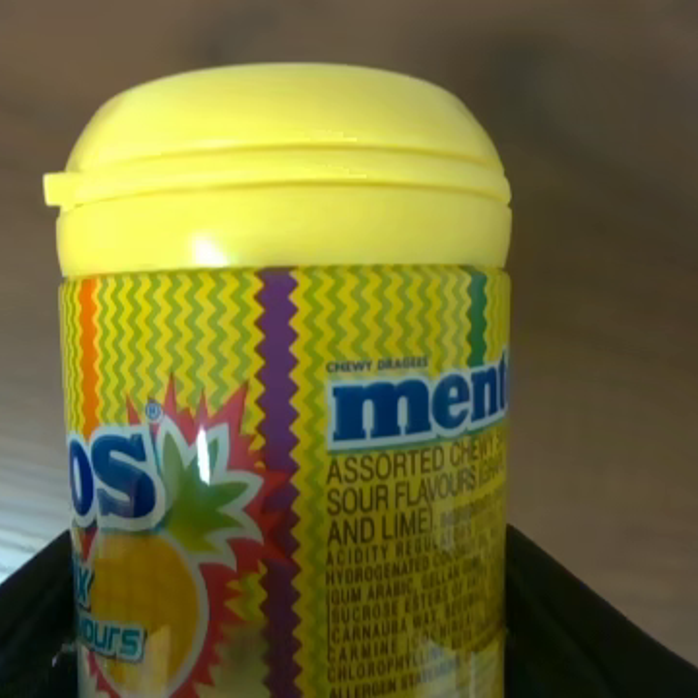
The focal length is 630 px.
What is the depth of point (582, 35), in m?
0.198
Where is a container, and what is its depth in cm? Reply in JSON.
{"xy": [278, 194], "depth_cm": 6.3}
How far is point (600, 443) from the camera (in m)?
0.196
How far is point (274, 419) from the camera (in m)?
0.063
